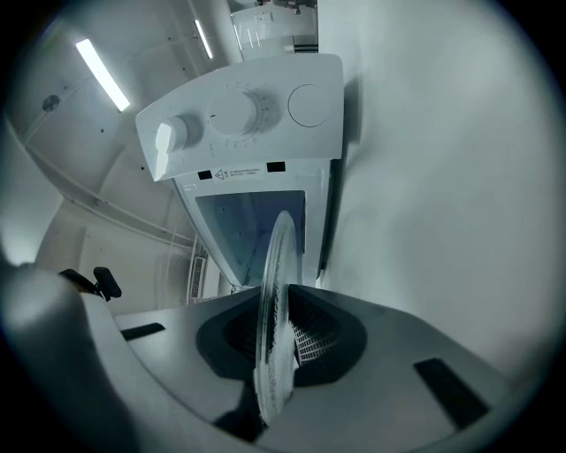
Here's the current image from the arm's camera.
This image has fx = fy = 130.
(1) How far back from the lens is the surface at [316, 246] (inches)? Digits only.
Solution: 8.7
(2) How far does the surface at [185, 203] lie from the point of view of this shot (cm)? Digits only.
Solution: 19.7
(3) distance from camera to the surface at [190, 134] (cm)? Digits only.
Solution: 10.2
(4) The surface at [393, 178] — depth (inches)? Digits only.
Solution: 2.6
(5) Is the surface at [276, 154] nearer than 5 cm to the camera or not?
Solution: no
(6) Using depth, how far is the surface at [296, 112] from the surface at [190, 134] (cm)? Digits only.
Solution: 10.5
